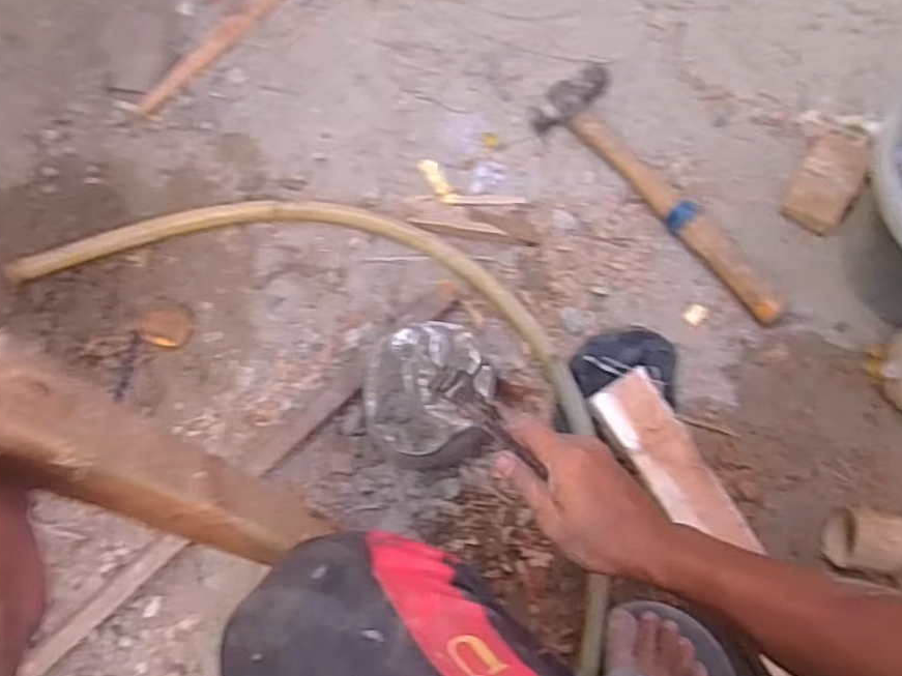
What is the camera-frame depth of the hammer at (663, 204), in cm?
78.0
